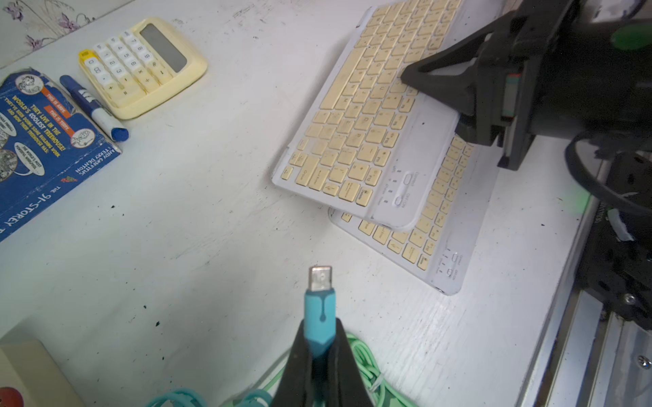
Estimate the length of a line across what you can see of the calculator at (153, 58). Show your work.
True span ~ 12.3 cm
Opposite edges: (98, 90), (186, 40)
Span in pixels = sqrt((186 - 98)**2 + (90 - 40)**2) = 101 px
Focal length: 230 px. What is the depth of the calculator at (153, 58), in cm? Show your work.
Depth = focal length * true span / span in pixels = 230 * 12.3 / 101 = 28.0 cm
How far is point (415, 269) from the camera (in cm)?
22.8
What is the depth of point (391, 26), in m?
0.253
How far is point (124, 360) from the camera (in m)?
0.195
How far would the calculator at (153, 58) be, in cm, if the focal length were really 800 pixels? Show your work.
Depth = focal length * true span / span in pixels = 800 * 12.3 / 101 = 97.4 cm
